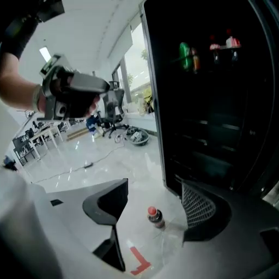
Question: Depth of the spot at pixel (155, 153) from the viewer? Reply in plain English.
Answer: Around 99.8 cm.

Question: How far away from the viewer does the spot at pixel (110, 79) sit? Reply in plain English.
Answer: About 260.0 cm.

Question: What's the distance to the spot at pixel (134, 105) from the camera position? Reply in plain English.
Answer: It's about 195.2 cm away.

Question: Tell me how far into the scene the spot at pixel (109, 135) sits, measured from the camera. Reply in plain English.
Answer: Roughly 185.7 cm from the viewpoint.

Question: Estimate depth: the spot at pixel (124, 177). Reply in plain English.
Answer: It's roughly 76.8 cm from the lens.

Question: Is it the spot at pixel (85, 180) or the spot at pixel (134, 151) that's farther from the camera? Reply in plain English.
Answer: The spot at pixel (134, 151) is further away.

